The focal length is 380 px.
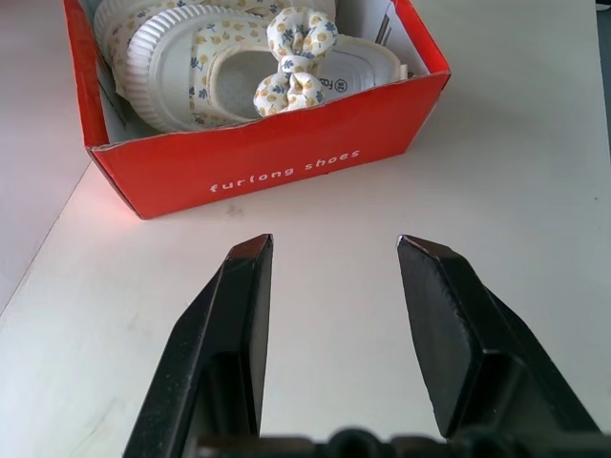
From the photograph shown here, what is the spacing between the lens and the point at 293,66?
0.182 m

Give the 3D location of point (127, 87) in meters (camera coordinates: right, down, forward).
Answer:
(-0.097, -0.078, 0.202)

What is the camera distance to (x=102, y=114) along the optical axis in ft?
0.604

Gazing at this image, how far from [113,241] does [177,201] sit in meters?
0.045

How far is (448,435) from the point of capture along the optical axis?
0.071m

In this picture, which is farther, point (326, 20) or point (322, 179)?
point (322, 179)

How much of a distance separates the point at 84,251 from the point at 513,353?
22.1cm

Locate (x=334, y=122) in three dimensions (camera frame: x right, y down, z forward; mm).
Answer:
(15, -56, 192)

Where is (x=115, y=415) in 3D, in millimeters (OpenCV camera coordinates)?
(-95, 92, 185)

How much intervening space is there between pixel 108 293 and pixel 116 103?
110 millimetres

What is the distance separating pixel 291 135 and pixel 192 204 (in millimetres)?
77

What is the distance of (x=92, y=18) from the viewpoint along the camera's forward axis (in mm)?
217

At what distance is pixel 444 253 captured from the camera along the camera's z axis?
0.078m

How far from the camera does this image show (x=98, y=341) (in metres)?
0.197

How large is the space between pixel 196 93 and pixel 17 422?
18.6 centimetres

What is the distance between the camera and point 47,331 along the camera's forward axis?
0.196 m

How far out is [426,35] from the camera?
202 millimetres

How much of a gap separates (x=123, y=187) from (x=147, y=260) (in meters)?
0.048

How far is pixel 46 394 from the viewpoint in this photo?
0.186 m

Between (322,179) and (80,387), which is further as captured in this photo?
(322,179)
